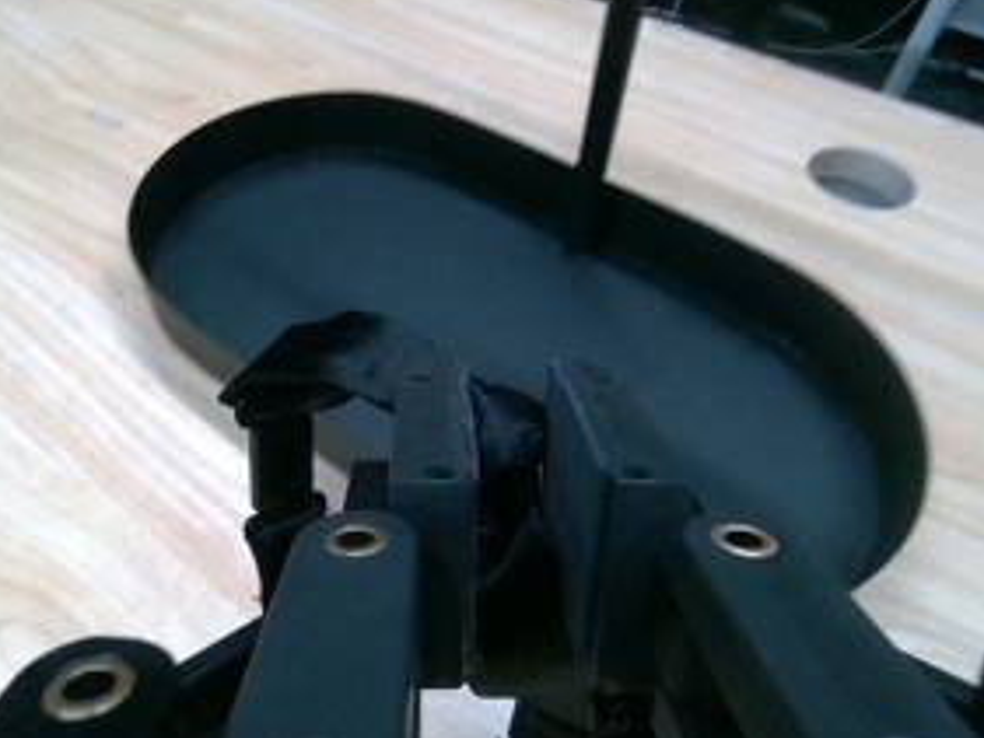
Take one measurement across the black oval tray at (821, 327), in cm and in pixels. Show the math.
Physical size ≈ 29.2 cm
Edges: (146, 181), (927, 441)
Apparent size = √((927 - 146)² + (441 - 181)²) = 823 px
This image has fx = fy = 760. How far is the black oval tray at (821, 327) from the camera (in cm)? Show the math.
Depth = focal length × physical size / apparent size = 760 × 29.2 / 823 = 27.0 cm
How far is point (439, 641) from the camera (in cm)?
7.8
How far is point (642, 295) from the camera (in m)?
0.30
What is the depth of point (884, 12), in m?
1.64
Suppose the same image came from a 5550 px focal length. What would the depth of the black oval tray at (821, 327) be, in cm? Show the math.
Depth = focal length × physical size / apparent size = 5550 × 29.2 / 823 = 196.9 cm
